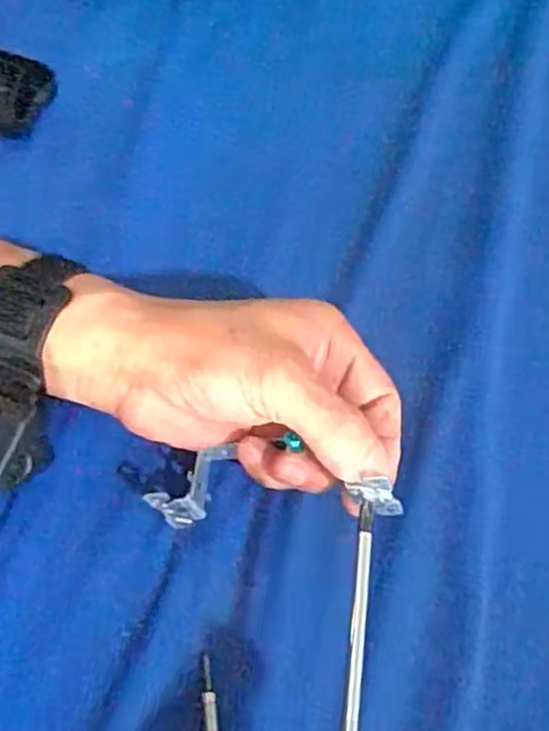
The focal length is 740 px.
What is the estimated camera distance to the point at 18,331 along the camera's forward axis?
0.31 meters

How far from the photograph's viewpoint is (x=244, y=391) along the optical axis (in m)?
0.29

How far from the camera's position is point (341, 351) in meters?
0.32

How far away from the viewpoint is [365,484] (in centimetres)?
29.8

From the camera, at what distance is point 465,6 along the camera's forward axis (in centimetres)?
51.7

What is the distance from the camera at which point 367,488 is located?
30.0cm

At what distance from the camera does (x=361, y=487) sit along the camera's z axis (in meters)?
0.30

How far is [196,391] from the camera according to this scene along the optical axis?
0.30 metres
